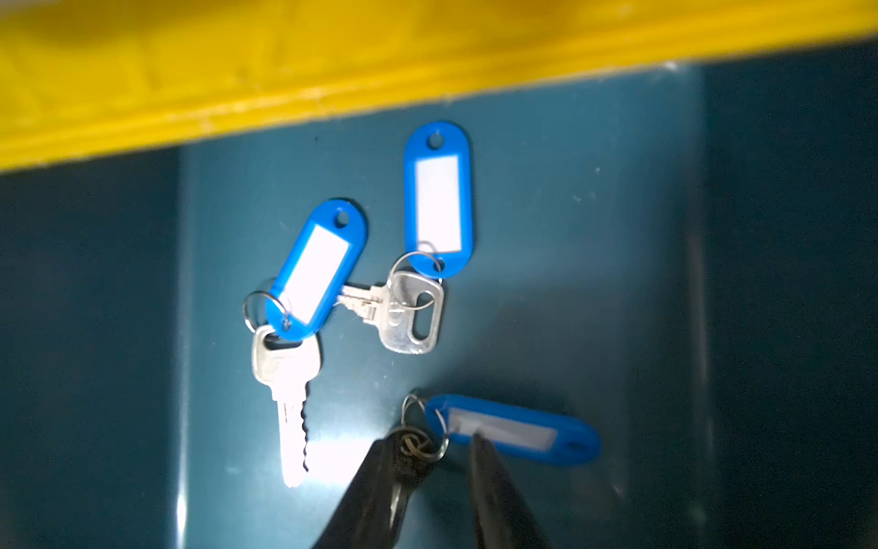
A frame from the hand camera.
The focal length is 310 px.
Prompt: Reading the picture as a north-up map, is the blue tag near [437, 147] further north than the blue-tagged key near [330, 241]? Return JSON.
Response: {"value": "yes"}

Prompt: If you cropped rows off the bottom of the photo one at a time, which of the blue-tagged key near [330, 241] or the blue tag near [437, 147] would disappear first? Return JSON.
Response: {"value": "the blue-tagged key"}

